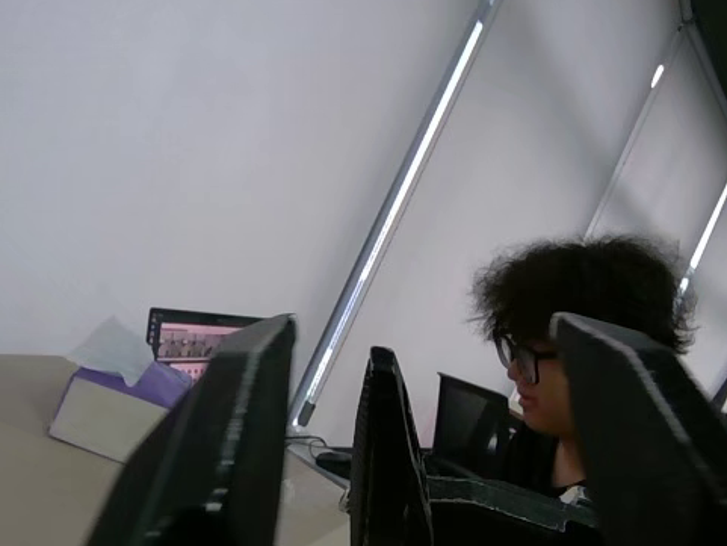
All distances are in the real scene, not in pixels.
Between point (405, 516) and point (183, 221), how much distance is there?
2.894 feet

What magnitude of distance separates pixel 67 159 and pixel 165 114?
14.9 cm

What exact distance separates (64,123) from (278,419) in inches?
32.81

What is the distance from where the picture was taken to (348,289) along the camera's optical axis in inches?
44.53

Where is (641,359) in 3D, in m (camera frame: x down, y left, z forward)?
(0.011, -0.035, 0.075)

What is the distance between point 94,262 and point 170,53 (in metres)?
0.313

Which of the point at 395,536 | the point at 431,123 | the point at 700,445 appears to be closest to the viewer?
the point at 700,445

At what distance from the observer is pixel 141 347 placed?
66.5 cm

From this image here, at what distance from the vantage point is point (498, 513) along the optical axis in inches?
5.55

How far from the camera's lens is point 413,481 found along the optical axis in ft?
0.387

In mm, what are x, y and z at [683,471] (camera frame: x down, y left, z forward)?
(21, -34, 62)

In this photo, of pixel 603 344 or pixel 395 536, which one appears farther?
pixel 395 536

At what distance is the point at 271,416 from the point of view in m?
0.080

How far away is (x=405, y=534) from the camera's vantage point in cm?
11.7

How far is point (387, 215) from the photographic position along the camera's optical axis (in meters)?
1.134

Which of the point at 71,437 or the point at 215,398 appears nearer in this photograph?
the point at 215,398

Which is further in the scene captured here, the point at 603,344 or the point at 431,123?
the point at 431,123

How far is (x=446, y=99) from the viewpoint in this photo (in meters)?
1.138

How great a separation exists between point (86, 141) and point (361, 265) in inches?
19.98

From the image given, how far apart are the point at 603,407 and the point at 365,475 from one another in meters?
0.056

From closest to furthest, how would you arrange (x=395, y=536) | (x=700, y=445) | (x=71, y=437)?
(x=700, y=445), (x=395, y=536), (x=71, y=437)

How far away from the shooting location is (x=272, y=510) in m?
0.079

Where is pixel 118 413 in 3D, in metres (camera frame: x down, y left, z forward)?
(0.127, 0.222, 0.545)
